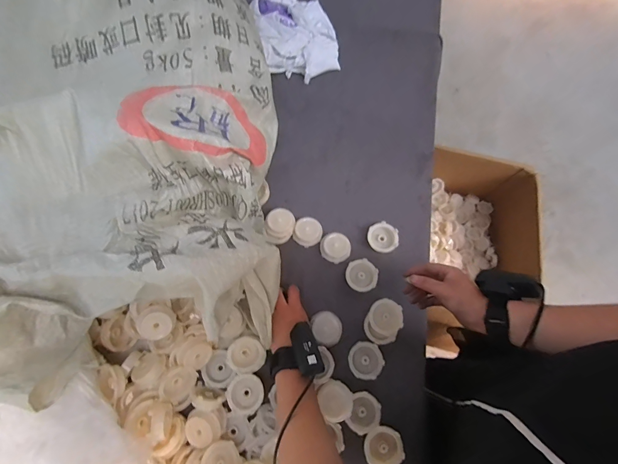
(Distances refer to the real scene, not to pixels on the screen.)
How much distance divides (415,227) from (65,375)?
0.572 metres

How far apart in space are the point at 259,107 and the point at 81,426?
48.9 cm

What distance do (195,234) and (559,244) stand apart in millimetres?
1500

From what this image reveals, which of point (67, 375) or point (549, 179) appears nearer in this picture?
point (67, 375)

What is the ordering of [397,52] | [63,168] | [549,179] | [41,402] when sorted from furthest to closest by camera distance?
[549,179] → [397,52] → [63,168] → [41,402]

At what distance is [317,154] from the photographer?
656mm

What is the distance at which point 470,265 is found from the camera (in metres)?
1.111

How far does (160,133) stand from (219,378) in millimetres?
374

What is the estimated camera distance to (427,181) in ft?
2.126

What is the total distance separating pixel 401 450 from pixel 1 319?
1.763 ft

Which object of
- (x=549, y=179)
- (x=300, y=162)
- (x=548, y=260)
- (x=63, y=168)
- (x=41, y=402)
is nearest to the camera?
(x=41, y=402)

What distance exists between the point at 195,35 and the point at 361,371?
577 mm

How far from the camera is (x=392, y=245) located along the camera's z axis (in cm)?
58.7

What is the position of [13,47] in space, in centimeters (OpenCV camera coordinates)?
(-43.3, -27.1, 47.8)

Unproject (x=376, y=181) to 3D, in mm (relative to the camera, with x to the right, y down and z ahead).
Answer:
(134, -99, 641)

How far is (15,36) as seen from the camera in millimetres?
477

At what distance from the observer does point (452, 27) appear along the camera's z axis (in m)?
1.638

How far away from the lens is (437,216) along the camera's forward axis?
1.169m

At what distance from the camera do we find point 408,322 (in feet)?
1.789

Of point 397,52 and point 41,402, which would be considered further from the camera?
point 397,52

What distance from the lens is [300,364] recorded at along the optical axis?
43.5 cm

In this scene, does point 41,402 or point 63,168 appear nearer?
point 41,402

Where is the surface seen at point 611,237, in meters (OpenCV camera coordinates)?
(1.221, 0.023, 1.312)
